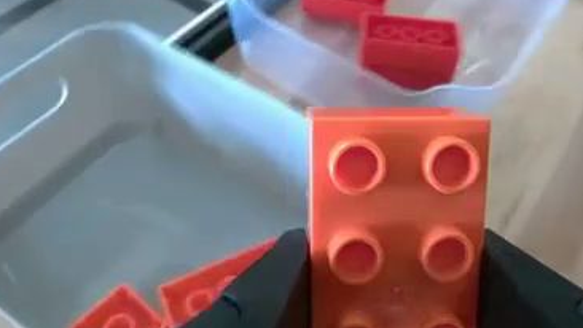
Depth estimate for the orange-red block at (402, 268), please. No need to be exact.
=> About 9 cm.
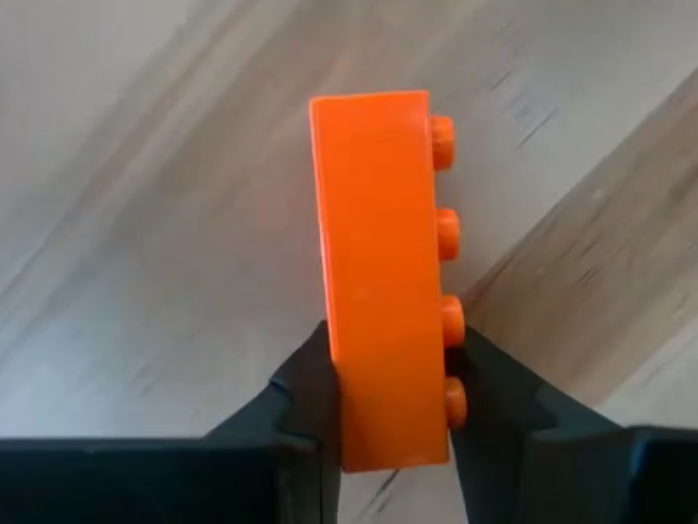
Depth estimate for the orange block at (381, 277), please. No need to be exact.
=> About 8 cm.
